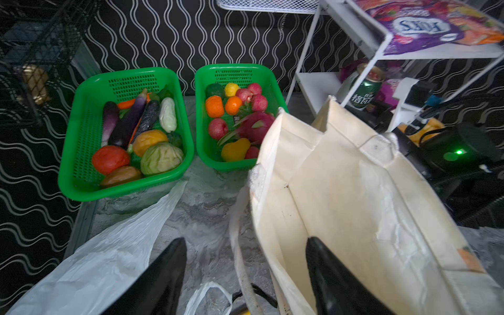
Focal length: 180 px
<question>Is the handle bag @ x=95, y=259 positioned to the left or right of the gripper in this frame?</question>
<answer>left</answer>
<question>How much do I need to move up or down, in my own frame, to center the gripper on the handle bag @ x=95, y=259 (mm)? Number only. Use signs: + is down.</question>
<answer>169</answer>
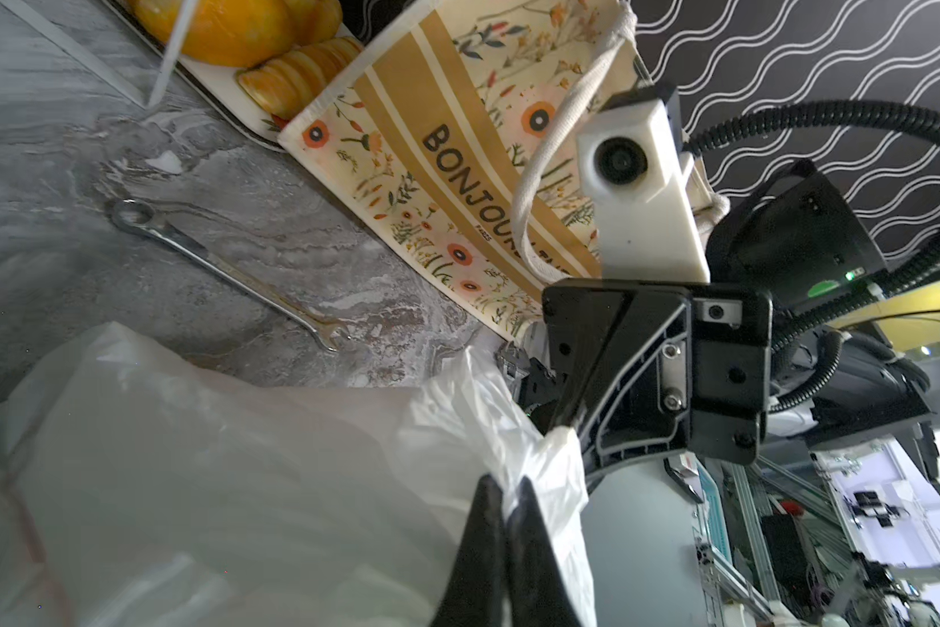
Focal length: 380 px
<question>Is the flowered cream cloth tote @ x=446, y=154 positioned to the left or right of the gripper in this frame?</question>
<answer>left</answer>
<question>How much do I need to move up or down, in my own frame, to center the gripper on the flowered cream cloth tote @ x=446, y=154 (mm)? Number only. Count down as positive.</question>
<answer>-28</answer>
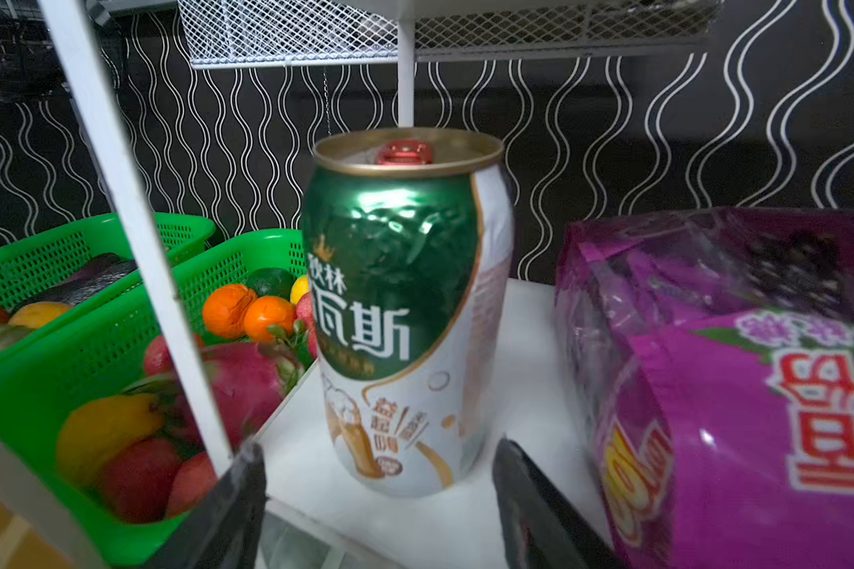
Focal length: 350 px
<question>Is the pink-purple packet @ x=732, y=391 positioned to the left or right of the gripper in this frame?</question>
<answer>right</answer>
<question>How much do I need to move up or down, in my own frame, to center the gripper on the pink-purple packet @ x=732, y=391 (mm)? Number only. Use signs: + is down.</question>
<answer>-24</answer>
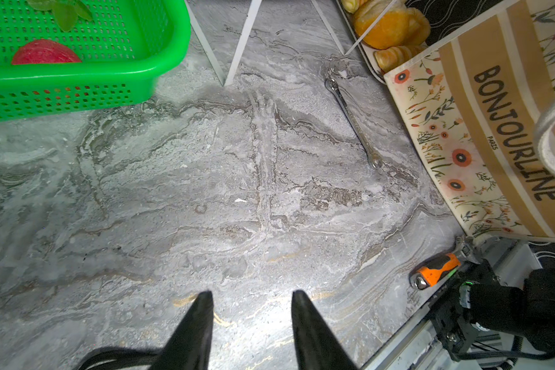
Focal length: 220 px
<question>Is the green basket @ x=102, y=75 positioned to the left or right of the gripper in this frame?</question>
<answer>left</answer>
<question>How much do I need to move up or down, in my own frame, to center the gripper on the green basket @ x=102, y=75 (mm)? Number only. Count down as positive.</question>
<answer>-81</answer>
